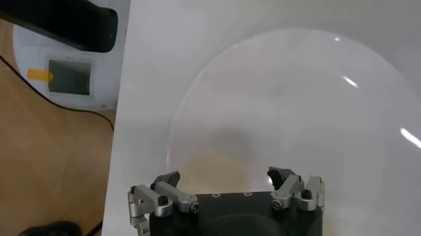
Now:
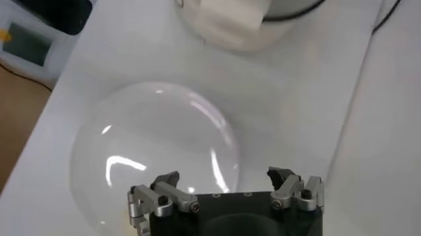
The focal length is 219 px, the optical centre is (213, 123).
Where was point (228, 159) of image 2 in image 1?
[400, 124]
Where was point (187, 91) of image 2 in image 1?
[306, 38]
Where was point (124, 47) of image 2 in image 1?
[191, 9]
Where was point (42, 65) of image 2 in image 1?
[88, 94]
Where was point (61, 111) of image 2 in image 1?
[137, 123]
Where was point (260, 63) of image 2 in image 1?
out of view
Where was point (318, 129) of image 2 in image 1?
out of view
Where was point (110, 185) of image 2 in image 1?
hidden
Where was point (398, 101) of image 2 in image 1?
out of view
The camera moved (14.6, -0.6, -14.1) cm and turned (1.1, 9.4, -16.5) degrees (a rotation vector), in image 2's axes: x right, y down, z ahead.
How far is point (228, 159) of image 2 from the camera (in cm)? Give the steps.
In image 1: (400, 124)
Lens distortion: small
Without the rotation = (400, 124) rotated by (-1.1, -9.4, 16.5) degrees = (338, 170)
Shift in x = 338 − 228 = 110 px
Pixels from centre = 338 − 213 = 125 px
Depth = (focal length × move right − pixels from centre × move ahead) / shift = (219 × 14.6 − 125 × (-14.1)) / 110 = (3197.4 − (-1762.5)) / 110 = 4959.9 / 110 = 45.1 cm
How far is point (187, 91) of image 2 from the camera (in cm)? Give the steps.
In image 1: (306, 38)
Lens distortion: small
Without the rotation = (306, 38) rotated by (-1.1, -9.4, 16.5) degrees = (284, 71)
Shift in x = 284 − 187 = 97 px
Pixels from centre = 284 − 213 = 71 px
Depth = (focal length × move right − pixels from centre × move ahead) / shift = (219 × 14.6 − 71 × (-14.1)) / 97 = (3197.4 − (-1001.1)) / 97 = 4198.5 / 97 = 43.3 cm
